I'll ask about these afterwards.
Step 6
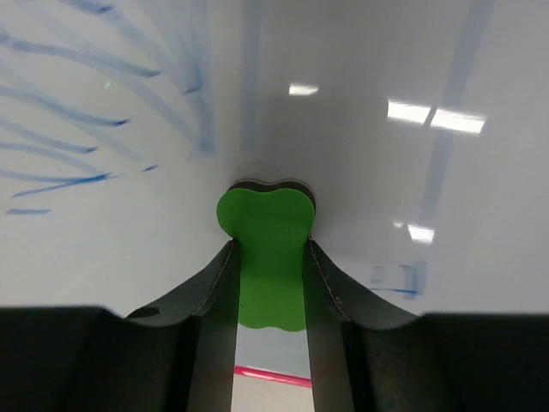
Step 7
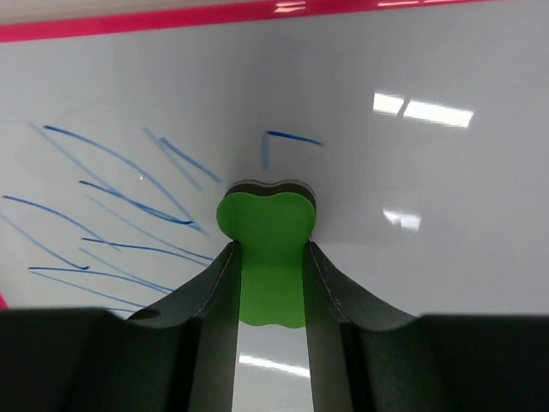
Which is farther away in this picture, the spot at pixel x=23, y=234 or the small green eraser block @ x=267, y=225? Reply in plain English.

Farther: the spot at pixel x=23, y=234

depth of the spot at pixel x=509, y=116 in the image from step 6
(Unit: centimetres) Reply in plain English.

Roughly 12.3 cm.

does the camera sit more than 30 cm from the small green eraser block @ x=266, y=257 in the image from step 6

No.

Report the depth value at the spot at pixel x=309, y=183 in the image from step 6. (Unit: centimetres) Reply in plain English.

About 14.7 cm from the camera.

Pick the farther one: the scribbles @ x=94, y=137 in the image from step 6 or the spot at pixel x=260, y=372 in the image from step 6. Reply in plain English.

The more distant is the spot at pixel x=260, y=372 in the image from step 6.

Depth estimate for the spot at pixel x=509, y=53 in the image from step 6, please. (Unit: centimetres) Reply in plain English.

The spot at pixel x=509, y=53 in the image from step 6 sits about 11.5 cm away.

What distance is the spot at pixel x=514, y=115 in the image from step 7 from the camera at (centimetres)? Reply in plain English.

Approximately 12.3 cm.

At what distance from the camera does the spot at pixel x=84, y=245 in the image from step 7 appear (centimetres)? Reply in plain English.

Around 17.9 cm.

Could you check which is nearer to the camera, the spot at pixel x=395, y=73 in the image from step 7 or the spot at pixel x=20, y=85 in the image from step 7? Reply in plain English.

That's the spot at pixel x=395, y=73 in the image from step 7.

